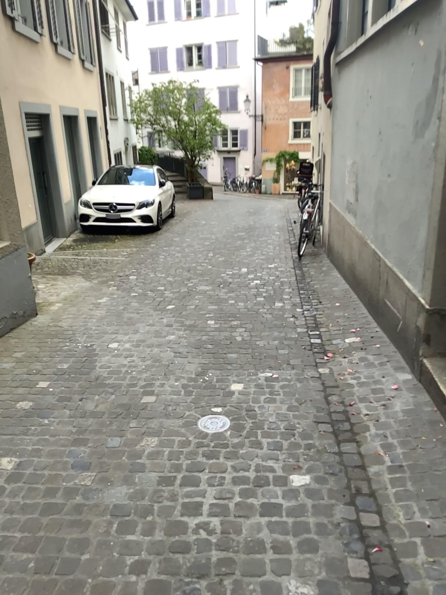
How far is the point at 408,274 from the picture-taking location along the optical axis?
335cm

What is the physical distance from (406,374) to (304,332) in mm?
1095

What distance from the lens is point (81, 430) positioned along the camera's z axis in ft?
9.29

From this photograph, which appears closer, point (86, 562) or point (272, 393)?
point (86, 562)

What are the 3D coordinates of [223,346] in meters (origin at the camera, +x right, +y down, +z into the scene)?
(0.01, 0.45, 4.03)

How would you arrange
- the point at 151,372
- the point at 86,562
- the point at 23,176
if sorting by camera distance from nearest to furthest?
the point at 86,562 → the point at 151,372 → the point at 23,176

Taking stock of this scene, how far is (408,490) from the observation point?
2.25 m

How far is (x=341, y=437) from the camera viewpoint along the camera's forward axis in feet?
8.93

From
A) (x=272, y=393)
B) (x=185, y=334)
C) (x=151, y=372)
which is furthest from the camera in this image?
(x=185, y=334)

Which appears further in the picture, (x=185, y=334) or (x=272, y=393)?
(x=185, y=334)

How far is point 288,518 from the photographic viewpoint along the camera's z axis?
83.0 inches

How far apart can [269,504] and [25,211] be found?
12.2 ft

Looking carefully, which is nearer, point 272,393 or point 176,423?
point 176,423

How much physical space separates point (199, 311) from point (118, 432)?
7.09ft

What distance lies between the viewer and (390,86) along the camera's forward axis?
12.3 ft

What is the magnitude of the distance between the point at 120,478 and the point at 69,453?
0.38 meters

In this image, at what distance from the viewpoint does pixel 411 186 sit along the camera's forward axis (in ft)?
10.7

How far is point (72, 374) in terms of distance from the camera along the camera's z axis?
358cm

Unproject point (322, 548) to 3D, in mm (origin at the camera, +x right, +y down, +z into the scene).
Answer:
(399, 1019, 1940)

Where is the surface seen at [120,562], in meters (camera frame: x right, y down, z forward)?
(-0.39, 1.04, 1.88)

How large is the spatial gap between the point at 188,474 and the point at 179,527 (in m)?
0.36

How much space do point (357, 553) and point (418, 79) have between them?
9.00ft

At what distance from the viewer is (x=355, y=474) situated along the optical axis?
240 cm
